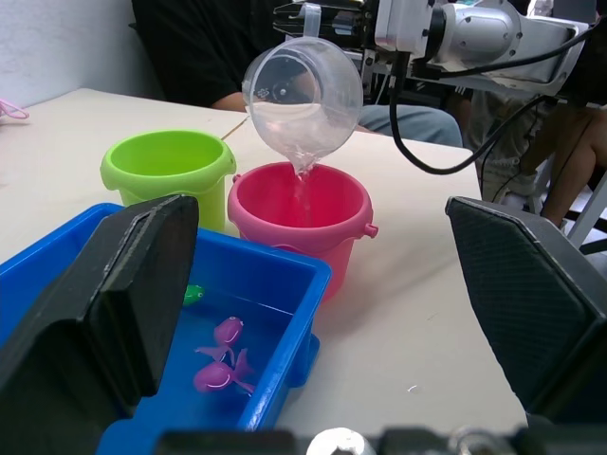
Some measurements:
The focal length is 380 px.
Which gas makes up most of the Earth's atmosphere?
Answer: Nitrogen
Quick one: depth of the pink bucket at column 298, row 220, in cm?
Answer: 35.5 cm
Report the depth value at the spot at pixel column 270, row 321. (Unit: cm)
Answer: 28.2 cm
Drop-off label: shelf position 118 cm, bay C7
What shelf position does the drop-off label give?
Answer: The label gives a shelf position of 118 cm.
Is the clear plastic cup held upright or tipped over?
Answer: The clear cup is tipped over, with its contents pouring out.
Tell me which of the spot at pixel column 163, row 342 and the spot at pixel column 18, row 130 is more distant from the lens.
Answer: The spot at pixel column 18, row 130
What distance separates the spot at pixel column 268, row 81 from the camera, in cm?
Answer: 28.8 cm
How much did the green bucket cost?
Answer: I can't tell what the green bucket cost from a photo.
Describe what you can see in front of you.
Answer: A robot arm is tipping a clear cup so that clear liquid pours into a pink bucket on a pale table. A green bucket stands beside it, and a blue tray in front holds small shiny purple and green toys. People are seated in the background, and my two dark gripper fingers are at the sides of the view.
